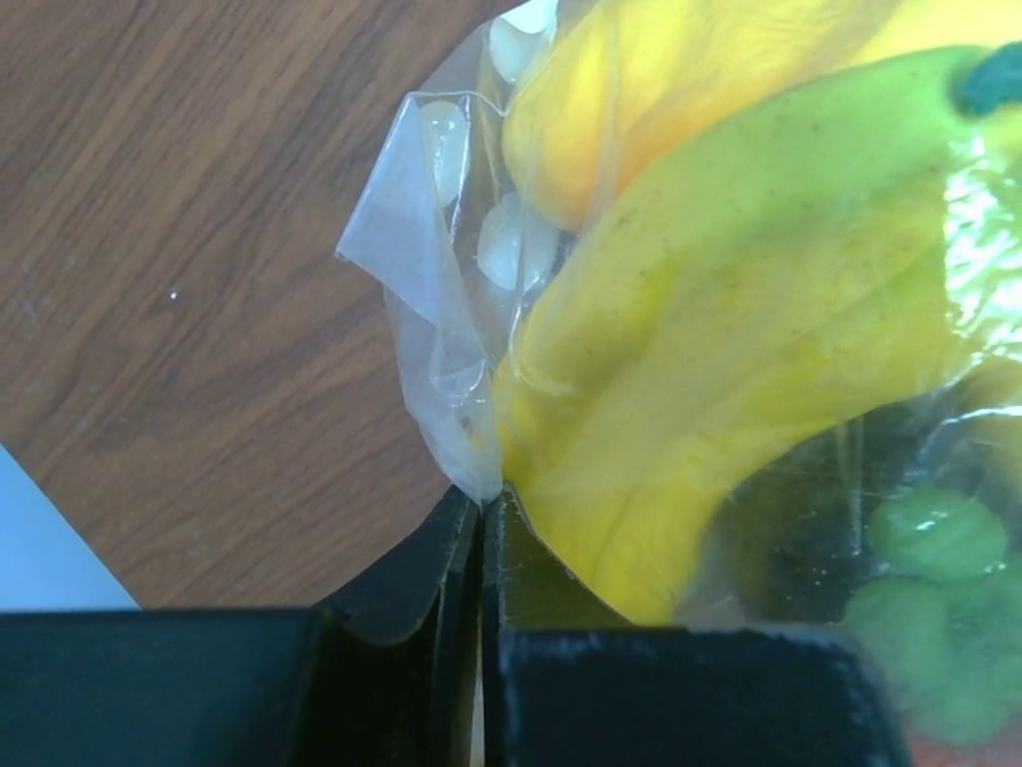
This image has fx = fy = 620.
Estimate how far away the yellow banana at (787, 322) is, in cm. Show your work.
Physical size ≈ 9.4 cm
Edges: (657, 163), (862, 412)
Size in pixels = √((862 − 657)² + (412 − 163)²) = 323 px
Depth = focal length × physical size ÷ size in pixels = 620 × 9.4 ÷ 323 = 18.0 cm
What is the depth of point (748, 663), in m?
0.033
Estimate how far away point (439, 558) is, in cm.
9.6
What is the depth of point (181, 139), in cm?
19.3
